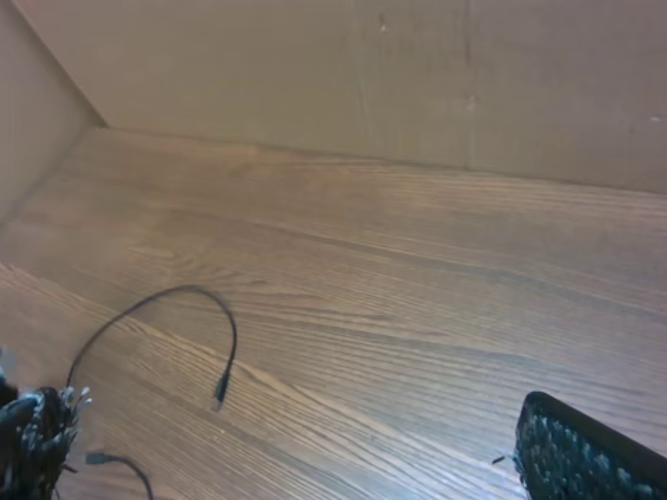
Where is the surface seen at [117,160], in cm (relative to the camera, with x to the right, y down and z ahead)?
(-46.0, -19.1, 92.5)

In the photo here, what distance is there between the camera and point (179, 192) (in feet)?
2.659

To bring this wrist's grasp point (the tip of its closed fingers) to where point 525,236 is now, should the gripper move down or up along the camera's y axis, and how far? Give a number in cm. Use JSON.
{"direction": "up", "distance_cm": 5.1}

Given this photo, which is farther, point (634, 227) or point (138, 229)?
point (138, 229)

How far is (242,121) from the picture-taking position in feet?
2.594

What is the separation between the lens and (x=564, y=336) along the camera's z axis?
19.89 inches

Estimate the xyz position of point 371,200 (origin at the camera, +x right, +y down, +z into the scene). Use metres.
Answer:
(0.056, -0.074, 0.684)

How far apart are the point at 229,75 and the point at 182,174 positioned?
22.2cm

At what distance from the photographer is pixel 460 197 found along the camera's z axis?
0.645m

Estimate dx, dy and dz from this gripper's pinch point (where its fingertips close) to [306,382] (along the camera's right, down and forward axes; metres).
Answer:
(-0.026, 0.126, 0.451)

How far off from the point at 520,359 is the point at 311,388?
0.772 ft

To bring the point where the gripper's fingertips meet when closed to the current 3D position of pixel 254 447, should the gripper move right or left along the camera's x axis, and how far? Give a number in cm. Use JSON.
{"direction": "left", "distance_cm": 8.4}

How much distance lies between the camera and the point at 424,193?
2.188 ft

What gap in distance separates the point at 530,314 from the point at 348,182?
32.9cm

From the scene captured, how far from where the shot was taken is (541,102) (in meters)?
0.538

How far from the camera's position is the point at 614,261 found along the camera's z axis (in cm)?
54.1

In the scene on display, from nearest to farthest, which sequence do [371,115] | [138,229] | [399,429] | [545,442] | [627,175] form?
1. [545,442]
2. [399,429]
3. [627,175]
4. [371,115]
5. [138,229]

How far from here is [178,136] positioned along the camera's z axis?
35.93 inches

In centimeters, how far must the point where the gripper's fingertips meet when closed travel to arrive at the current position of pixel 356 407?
44.5

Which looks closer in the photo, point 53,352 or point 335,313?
point 335,313

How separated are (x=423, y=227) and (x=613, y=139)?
0.789 ft

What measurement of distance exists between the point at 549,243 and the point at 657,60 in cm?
21.7

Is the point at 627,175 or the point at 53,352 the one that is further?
the point at 53,352

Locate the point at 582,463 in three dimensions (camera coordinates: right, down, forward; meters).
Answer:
(0.041, 0.035, 0.078)

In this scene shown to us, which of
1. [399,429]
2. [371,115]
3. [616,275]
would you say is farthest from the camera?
[371,115]

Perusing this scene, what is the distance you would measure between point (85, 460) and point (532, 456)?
627mm

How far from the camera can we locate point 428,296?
57.1cm
